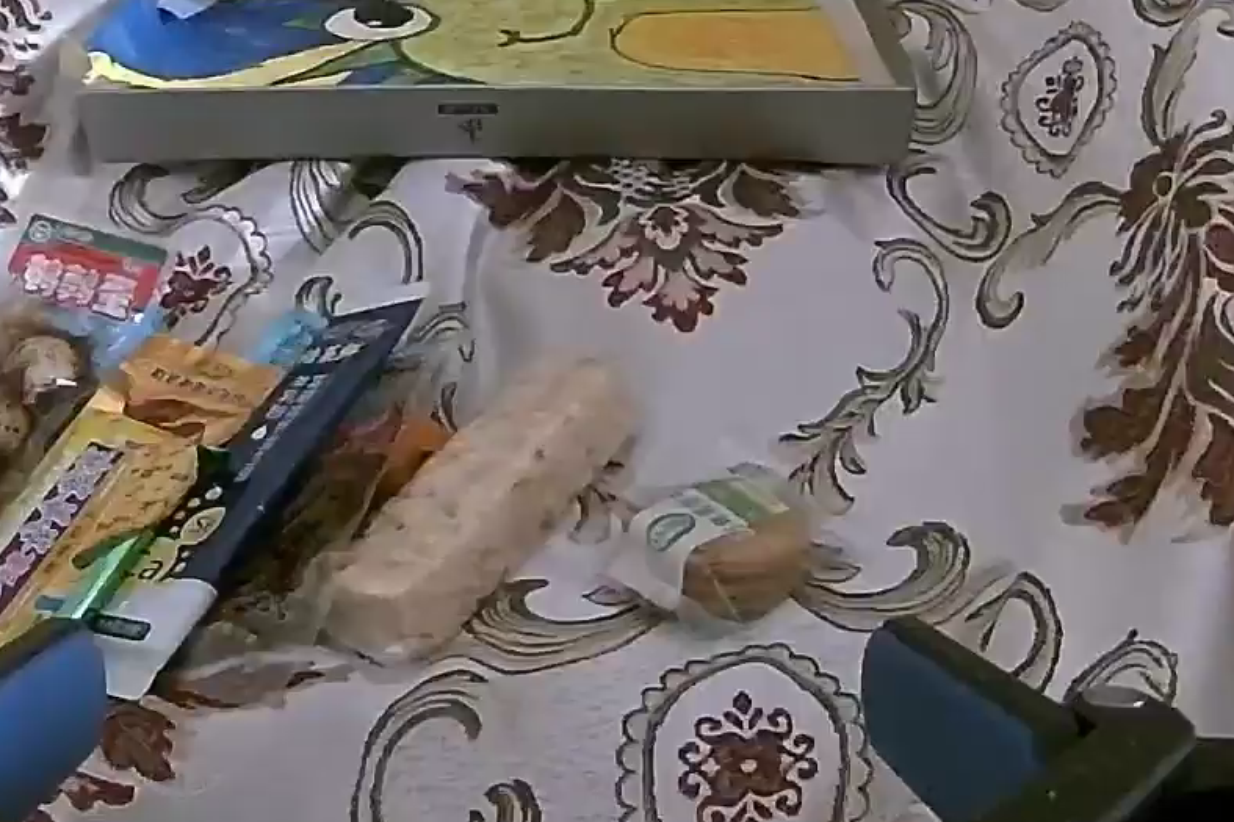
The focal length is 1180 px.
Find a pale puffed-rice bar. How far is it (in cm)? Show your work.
Position in the image: (487, 506)
Edge pixels: (426, 463), (526, 561)
Span in the image = sqrt((526 - 426)**2 + (561 - 463)**2) = 140 px
Physical span ~ 4.1 cm
Depth = focal length * physical span / span in the image = 1180 * 4.1 / 140 = 34.6 cm
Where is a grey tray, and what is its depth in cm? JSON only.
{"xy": [503, 130], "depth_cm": 46.4}
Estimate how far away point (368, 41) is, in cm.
56.3
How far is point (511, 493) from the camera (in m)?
0.339
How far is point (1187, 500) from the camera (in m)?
0.253
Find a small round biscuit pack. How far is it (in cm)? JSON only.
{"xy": [730, 545], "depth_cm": 30.9}
